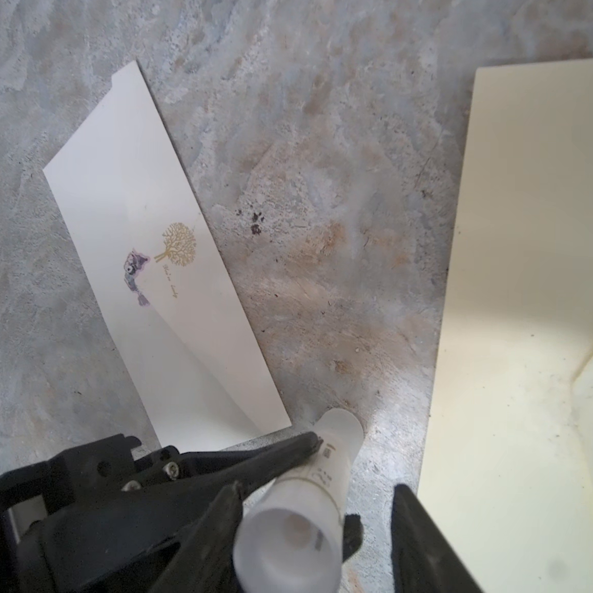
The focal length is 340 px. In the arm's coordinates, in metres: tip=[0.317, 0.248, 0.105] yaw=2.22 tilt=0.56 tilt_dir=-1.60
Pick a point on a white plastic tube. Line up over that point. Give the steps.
White plastic tube: at (302, 532)
Spot straight below the gripper: (305, 507)
Offset right in the picture ≈ 0.005 m
Offset up in the picture ≈ 0.003 m
Picture right, in the arm's axes = (cos(yaw), sin(yaw)) = (cos(2.22), sin(2.22)) = (-0.605, 0.797)
Picture up, in the arm's axes = (-sin(yaw), cos(yaw)) = (-0.797, -0.605)
Move = offset right · picture right + offset up · picture up = 0.005 · (-0.605, 0.797) + 0.003 · (-0.797, -0.605) = (-0.005, 0.002) m
New position = tip + move = (0.317, 0.248) + (-0.005, 0.002) = (0.312, 0.250) m
Length of the move = √((-0.005)² + 0.002²) = 0.005 m
Already lined up (within 0.02 m)? 0.005 < 0.02, so yes
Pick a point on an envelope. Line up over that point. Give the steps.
Envelope: at (580, 270)
Spot straight below the gripper: (305, 507)
Offset right in the picture ≈ 0.076 m
Offset up in the picture ≈ 0.059 m
Picture right, in the arm's axes = (cos(yaw), sin(yaw)) = (cos(2.22), sin(2.22)) = (-0.605, 0.797)
Picture up, in the arm's axes = (-sin(yaw), cos(yaw)) = (-0.797, -0.605)
Move = offset right · picture right + offset up · picture up = 0.076 · (-0.605, 0.797) + 0.059 · (-0.797, -0.605) = (-0.093, 0.025) m
New position = tip + move = (0.317, 0.248) + (-0.093, 0.025) = (0.224, 0.273) m
Length of the move = √((-0.093)² + 0.025²) = 0.096 m
Already lined up (within 0.02 m)? 0.096 ≥ 0.02, so no
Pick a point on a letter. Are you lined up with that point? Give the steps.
Letter: at (164, 275)
Spot straight below the gripper: (305, 507)
Offset right in the picture ≈ -0.139 m
Offset up in the picture ≈ 0.053 m
Picture right, in the arm's axes = (cos(yaw), sin(yaw)) = (cos(2.22), sin(2.22)) = (-0.605, 0.797)
Picture up, in the arm's axes = (-sin(yaw), cos(yaw)) = (-0.797, -0.605)
Move = offset right · picture right + offset up · picture up = -0.139 · (-0.605, 0.797) + 0.053 · (-0.797, -0.605) = (0.042, -0.143) m
New position = tip + move = (0.317, 0.248) + (0.042, -0.143) = (0.359, 0.105) m
Length of the move = √(0.042² + (-0.143)²) = 0.149 m
Lined up (within 0.02 m)? 0.149 ≥ 0.02, so no
